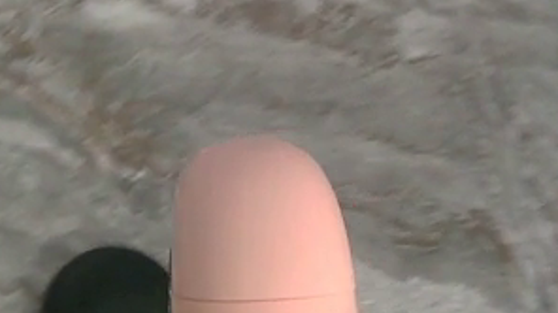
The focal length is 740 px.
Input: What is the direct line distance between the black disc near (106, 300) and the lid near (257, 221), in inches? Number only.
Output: 6.5
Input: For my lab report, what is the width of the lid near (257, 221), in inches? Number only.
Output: 0.7
